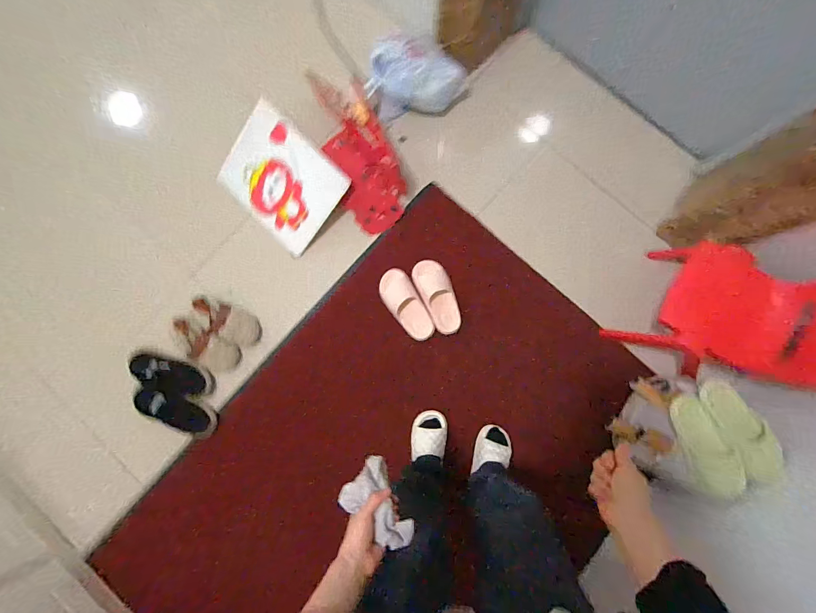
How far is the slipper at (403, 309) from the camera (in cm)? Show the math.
Opposite edges: (386, 271), (424, 340)
Physical span parallel to the image plane ≈ 25.7 cm
Apparent span = sqrt((424 - 386)^2 + (340 - 271)^2) = 79 px
Focal length ≈ 370 px
Depth = focal length * physical span / apparent span = 370 * 25.7 / 79 = 120.4 cm
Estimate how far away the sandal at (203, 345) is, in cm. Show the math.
Opposite edges: (173, 325), (239, 363)
Physical span parallel to the image plane ≈ 24.6 cm
Apparent span = sqrt((239 - 173)^2 + (363 - 325)^2) = 76 px
Depth = focal length * physical span / apparent span = 370 * 24.6 / 76 = 119.8 cm
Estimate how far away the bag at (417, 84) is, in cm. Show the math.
Opposite edges: (367, 83), (467, 83)
Physical span parallel to the image plane ≈ 31.9 cm
Apparent span = 467 - 367 = 100 px
Depth = focal length * physical span / apparent span = 370 * 31.9 / 100 = 118.0 cm
